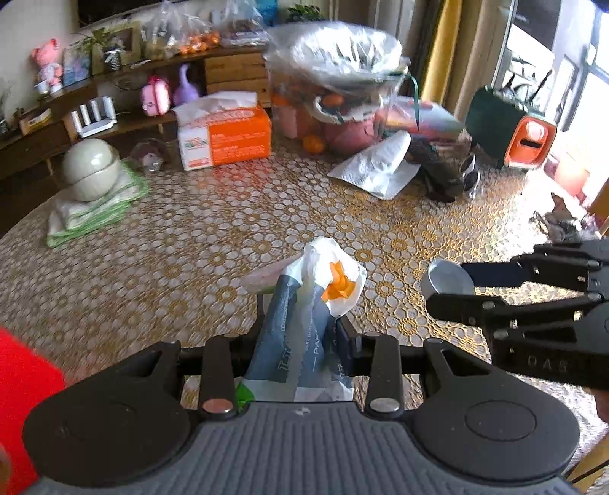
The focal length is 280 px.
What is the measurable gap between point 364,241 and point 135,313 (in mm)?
254

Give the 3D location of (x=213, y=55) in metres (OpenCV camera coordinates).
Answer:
(-0.431, -0.974, 1.103)

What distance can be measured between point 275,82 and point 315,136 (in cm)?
10.5

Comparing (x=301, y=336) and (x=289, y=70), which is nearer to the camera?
(x=301, y=336)

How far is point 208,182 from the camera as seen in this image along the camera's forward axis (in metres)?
0.372

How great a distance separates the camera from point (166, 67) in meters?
1.151

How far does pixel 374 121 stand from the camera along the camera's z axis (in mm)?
398

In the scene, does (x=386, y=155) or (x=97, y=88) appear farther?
(x=97, y=88)

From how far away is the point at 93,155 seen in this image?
0.952 ft

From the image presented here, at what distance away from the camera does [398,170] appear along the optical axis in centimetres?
40.1

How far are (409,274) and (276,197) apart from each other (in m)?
0.186

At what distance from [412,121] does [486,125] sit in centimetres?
17.5

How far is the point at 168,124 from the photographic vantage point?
1.428 m

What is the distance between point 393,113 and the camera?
1.533 ft

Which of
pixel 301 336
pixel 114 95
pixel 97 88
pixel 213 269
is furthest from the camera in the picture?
pixel 114 95

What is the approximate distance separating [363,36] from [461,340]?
0.415 m

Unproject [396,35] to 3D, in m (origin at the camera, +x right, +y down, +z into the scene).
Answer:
(0.506, -1.161, 1.128)

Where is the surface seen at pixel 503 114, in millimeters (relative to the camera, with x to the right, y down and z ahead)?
(393, -272, 402)

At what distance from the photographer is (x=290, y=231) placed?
12.53 inches

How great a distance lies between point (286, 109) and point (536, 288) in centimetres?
44.0

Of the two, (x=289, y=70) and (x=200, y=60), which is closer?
(x=289, y=70)

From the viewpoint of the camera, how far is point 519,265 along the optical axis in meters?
0.156

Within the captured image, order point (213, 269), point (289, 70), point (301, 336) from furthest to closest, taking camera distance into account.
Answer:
point (289, 70), point (213, 269), point (301, 336)
